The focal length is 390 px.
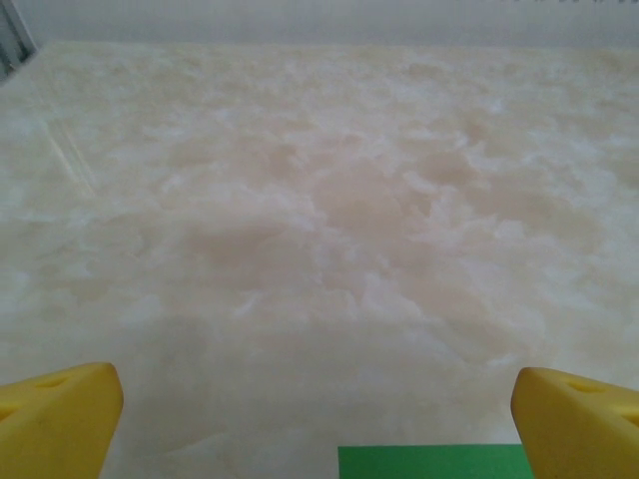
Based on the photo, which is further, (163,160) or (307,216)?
(163,160)

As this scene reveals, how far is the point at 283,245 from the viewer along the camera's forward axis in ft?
0.710

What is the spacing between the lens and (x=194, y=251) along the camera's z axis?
0.699 ft

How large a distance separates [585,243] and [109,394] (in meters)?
0.241

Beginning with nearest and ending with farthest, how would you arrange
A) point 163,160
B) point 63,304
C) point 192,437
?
point 192,437 < point 63,304 < point 163,160

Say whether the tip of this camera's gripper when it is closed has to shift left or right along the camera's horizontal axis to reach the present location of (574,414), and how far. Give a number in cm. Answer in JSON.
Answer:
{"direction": "right", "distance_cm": 4.9}

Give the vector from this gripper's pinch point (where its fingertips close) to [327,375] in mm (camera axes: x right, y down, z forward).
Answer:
(6, 22, 74)

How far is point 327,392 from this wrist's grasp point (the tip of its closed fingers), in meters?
0.075

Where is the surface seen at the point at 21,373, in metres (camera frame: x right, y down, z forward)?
(-0.125, 0.056, 0.166)

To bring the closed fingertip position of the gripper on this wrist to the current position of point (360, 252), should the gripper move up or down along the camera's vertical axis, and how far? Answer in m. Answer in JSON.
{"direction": "up", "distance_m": 0.029}

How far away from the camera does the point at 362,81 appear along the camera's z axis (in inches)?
13.55

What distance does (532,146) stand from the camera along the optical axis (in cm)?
28.1

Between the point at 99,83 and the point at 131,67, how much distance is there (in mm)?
36

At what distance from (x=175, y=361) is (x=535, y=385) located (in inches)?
5.51

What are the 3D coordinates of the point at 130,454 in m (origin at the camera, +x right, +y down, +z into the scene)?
(-0.069, 0.080, 0.146)

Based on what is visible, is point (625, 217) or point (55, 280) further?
point (625, 217)

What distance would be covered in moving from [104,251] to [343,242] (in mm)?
131

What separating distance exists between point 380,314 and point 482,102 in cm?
22.9

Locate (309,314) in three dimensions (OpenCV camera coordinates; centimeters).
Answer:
(-0.2, 3.4, 18.7)

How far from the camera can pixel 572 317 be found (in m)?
0.187

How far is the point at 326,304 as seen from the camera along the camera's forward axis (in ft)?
0.628

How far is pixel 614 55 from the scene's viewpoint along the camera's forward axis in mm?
388

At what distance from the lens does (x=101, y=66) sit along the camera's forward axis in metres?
0.361

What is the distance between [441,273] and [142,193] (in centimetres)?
18.4

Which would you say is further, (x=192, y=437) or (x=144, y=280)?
(x=144, y=280)

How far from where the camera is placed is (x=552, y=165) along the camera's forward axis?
267mm

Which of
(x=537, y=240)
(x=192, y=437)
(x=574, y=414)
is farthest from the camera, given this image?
(x=537, y=240)
